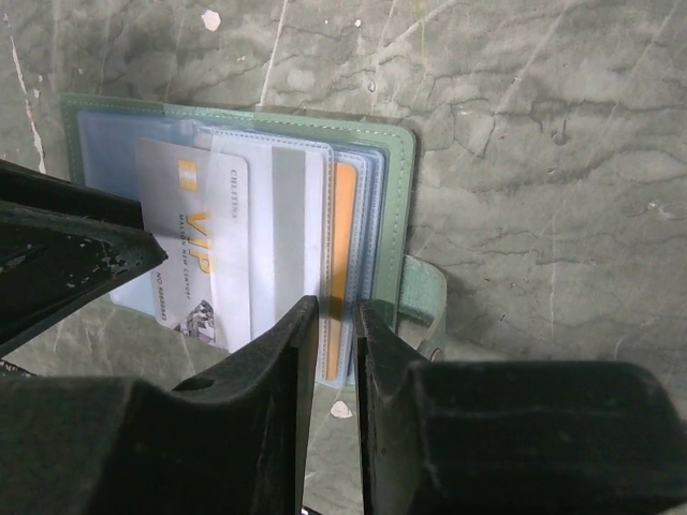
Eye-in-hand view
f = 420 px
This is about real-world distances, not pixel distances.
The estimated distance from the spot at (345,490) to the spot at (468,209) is 5.9 in.
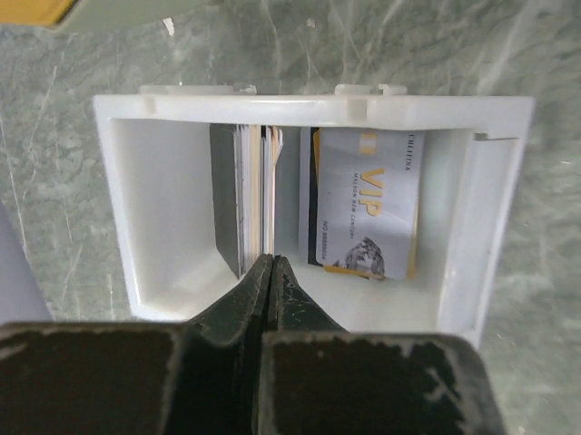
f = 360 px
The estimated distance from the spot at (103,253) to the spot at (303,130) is 9.4 in.
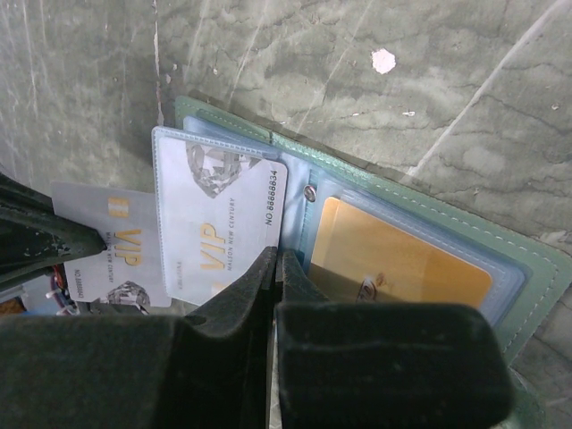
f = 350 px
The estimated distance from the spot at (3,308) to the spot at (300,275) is 36.3 in.
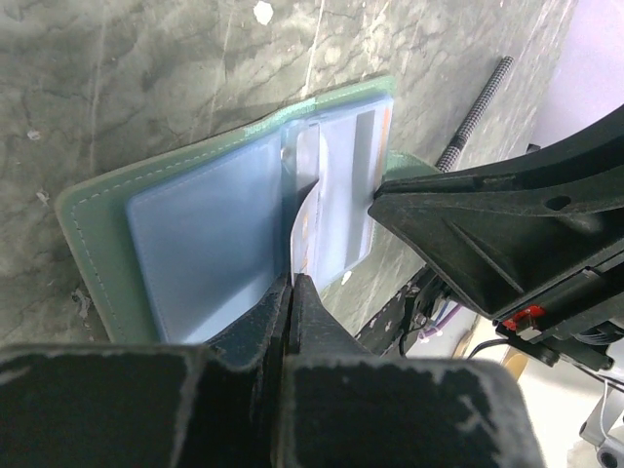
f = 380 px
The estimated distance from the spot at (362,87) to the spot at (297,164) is 2.1 in.
